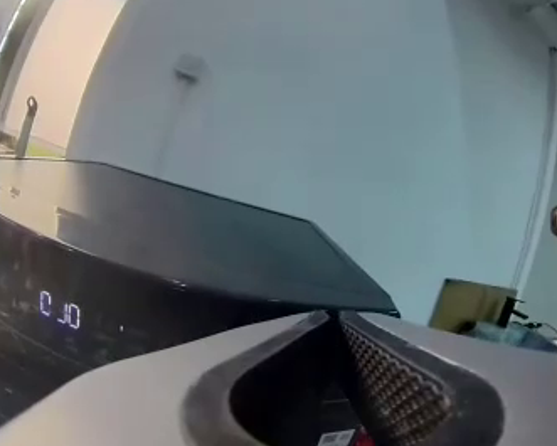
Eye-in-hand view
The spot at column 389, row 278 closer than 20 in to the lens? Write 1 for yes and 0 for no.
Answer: 0
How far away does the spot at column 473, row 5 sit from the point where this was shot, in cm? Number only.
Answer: 79.3
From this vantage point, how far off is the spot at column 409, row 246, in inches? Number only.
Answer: 40.6
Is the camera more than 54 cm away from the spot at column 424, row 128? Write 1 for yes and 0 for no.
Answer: 1
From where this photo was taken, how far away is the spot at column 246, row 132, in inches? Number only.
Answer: 35.1
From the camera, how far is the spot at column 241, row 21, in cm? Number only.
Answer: 79.7
